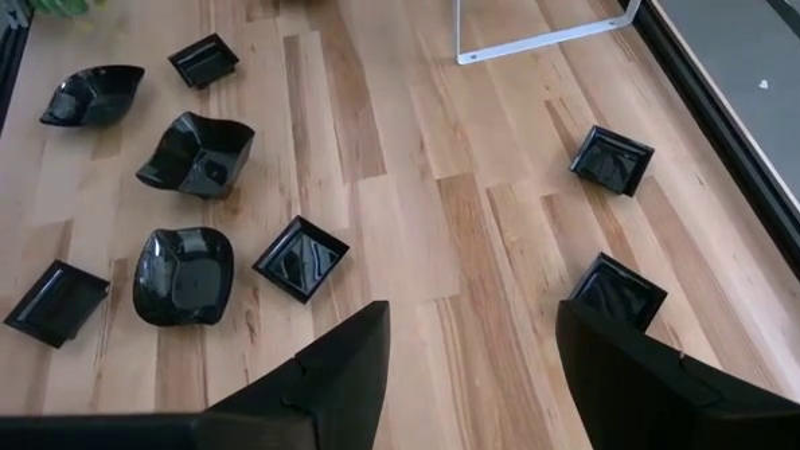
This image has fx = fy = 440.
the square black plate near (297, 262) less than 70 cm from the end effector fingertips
Yep.
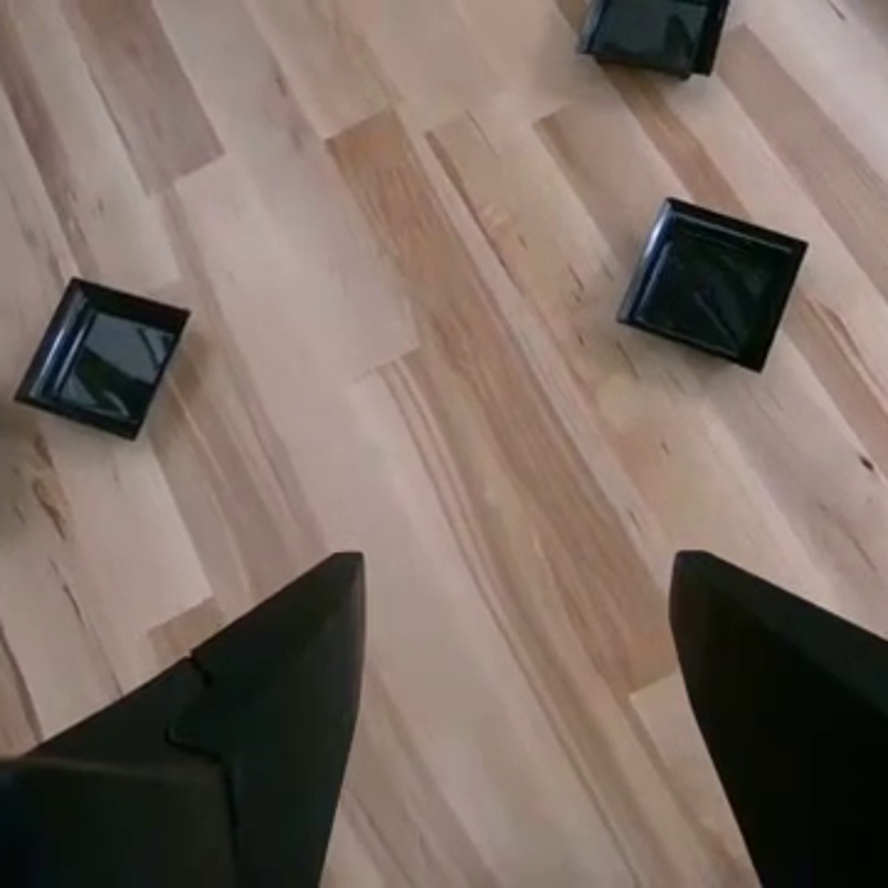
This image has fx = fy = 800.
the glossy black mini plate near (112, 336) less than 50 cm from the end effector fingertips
Yep.
